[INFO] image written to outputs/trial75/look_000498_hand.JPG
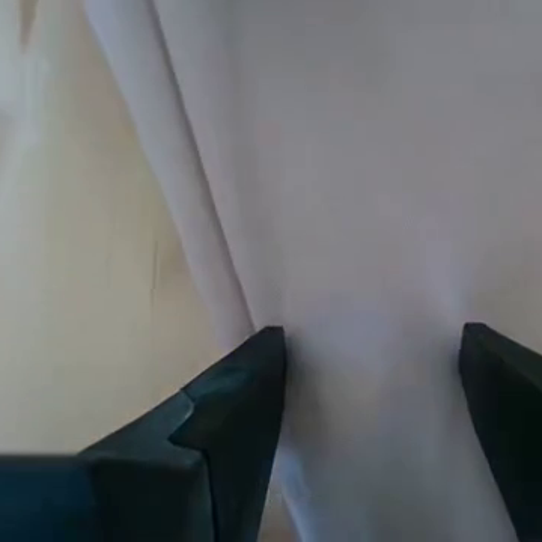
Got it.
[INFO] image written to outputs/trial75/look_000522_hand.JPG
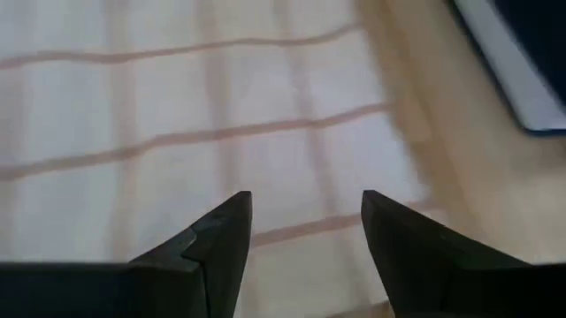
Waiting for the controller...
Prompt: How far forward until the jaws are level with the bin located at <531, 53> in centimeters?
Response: Around 12.9 cm

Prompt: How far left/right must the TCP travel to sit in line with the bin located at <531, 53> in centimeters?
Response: Right: 17.3 cm

